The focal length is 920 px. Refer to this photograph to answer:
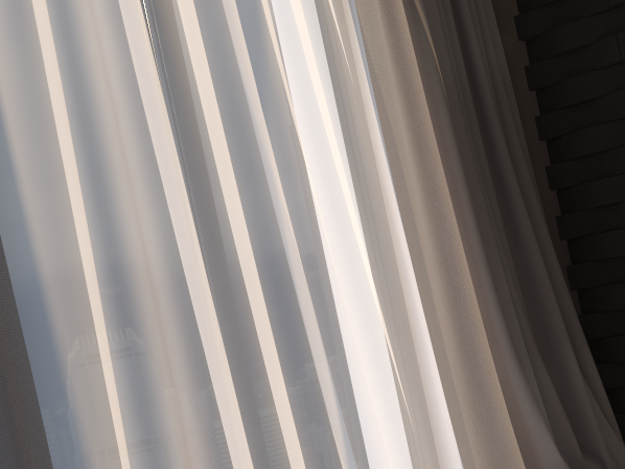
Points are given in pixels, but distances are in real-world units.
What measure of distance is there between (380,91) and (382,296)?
64 cm

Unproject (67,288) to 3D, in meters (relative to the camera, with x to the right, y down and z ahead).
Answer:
(-0.46, 0.10, 1.78)

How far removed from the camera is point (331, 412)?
7.59 ft

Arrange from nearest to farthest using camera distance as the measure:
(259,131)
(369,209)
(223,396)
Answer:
1. (223,396)
2. (259,131)
3. (369,209)

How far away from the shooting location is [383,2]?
3006 mm

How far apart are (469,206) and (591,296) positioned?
810 mm

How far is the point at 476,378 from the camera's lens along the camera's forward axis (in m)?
2.92

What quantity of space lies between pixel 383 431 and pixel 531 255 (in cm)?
104

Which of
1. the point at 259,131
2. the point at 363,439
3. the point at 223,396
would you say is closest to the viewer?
the point at 223,396

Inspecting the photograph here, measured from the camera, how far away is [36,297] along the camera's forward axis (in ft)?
5.75

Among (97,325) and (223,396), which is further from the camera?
(223,396)

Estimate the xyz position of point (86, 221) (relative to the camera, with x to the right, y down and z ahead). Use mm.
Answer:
(-435, -23, 1833)

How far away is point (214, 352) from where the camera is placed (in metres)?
2.02

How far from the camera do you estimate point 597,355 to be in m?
3.49

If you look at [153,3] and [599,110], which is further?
[599,110]

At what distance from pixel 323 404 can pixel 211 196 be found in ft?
1.96

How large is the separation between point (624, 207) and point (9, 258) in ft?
7.71

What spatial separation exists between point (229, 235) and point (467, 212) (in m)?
1.10

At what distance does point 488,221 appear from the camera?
315 centimetres

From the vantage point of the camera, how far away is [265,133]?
2.33m

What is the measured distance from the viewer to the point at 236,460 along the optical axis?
2004 mm

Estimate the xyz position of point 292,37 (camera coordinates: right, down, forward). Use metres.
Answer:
(-0.05, -0.55, 2.59)

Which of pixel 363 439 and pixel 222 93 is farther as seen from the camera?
pixel 363 439
